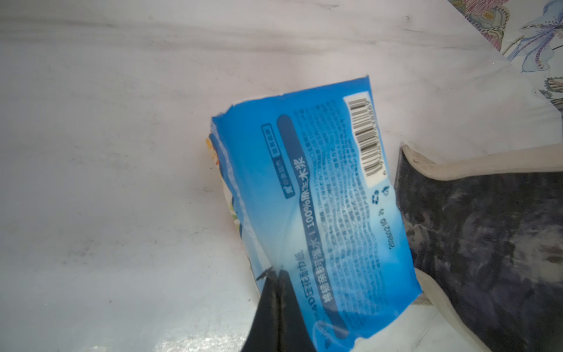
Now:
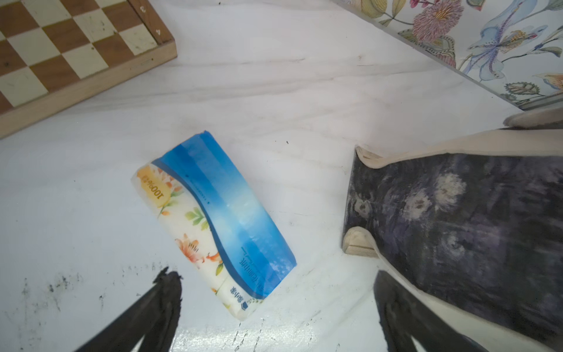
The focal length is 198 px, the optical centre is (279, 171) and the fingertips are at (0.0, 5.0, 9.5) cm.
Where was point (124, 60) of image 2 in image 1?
out of view
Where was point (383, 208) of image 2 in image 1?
[462, 245]
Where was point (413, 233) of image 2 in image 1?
[550, 309]
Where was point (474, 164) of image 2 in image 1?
out of view
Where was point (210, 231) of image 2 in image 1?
out of view
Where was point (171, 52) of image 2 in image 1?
out of view
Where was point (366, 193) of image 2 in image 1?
[417, 214]
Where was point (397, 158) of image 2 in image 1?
[474, 168]
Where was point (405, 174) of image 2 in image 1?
[498, 194]
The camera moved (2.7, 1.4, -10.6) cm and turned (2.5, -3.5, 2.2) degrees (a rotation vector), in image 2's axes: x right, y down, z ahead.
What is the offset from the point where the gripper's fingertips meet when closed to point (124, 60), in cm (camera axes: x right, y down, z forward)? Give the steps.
Same point in image 1: out of view, so can't triangulate
Depth ~ 19.5 cm
Right of the camera ~ -15.3 cm
Down from the camera ~ -10.3 cm
From the fingertips = (right, down, depth) - fingertips = (-15.3, -10.3, 19.5) - (0.0, 5.0, 9.5) = (-15.3, -15.3, 10.0) cm
Would closing now pinch that exact spot? no
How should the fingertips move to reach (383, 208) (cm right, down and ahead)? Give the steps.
Same point in image 1: (462, 245)
Lens distortion: small
Without the rotation = (462, 245) rotated by (-2.5, 3.5, -2.2) degrees = (493, 252)
Shift in x = 493 - 383 = 110 px
Pixels from centre = 493 - 279 = 214 px
Depth = (focal length * move right - pixels from centre * move ahead) / shift = (198 * 2.7 - 214 * (-10.6)) / 110 = (534.6 - (-2268.4)) / 110 = 2803 / 110 = 25.5 cm
Right of the camera ~ 13.5 cm
Down from the camera ~ 4.4 cm
From the fingertips = (right, down, depth) - fingertips = (13.5, 4.4, 25.5) - (0.0, 5.0, 9.5) = (13.5, -0.6, 16.0) cm
Would closing now pinch that exact spot? no
